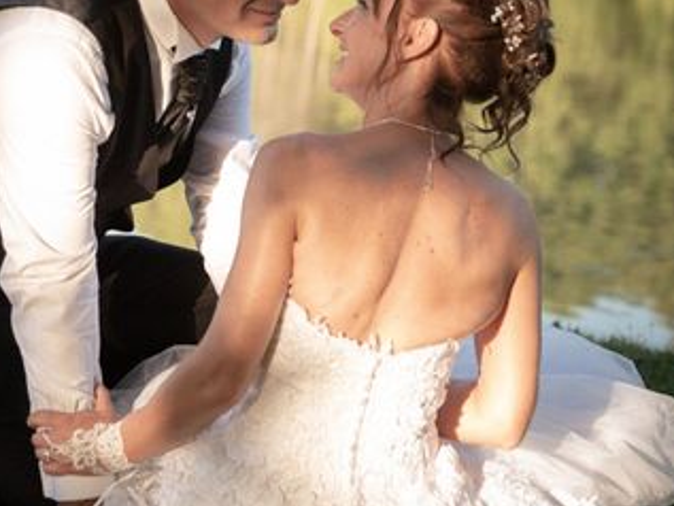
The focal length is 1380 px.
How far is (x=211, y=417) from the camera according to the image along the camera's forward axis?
3164mm

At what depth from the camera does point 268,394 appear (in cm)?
318

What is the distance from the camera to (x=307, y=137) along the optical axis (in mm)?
2940

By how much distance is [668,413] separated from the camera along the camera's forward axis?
3.80 meters

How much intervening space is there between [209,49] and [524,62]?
116 centimetres

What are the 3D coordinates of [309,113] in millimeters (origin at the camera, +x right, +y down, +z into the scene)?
(-293, -1476, 14551)

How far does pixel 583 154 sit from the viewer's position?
40.3 ft

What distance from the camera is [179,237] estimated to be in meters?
9.70

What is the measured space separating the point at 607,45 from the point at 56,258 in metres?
16.5

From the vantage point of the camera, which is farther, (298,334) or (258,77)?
(258,77)

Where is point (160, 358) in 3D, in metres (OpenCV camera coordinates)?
(-0.46, 0.28, 3.67)

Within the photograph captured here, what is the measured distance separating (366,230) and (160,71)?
0.97 m

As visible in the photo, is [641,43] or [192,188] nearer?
[192,188]

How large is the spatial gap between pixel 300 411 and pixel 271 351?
0.15 metres

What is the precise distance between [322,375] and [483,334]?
430 mm

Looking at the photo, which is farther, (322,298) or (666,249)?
(666,249)

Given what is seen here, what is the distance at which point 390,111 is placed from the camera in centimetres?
302

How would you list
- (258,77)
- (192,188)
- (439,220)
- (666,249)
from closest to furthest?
1. (439,220)
2. (192,188)
3. (666,249)
4. (258,77)

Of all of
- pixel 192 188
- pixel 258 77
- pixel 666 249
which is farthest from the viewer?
pixel 258 77

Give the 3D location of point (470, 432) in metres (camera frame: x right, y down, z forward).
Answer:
(0.33, 0.44, 3.36)

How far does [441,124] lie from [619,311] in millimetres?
5241

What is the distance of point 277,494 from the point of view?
10.5 ft

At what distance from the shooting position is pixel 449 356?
3.16 meters
